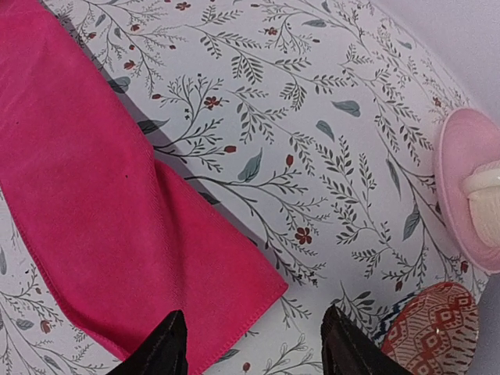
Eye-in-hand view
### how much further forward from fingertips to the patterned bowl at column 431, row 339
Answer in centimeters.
approximately 4.0 centimeters

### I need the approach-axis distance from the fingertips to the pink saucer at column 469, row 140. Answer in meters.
approximately 0.186 meters

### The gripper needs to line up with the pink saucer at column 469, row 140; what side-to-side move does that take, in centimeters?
27.0 centimeters to the right

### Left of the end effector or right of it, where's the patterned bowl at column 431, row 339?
right

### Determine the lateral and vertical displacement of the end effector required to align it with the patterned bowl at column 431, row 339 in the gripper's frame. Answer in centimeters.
16.8 centimeters to the right, 12.1 centimeters down

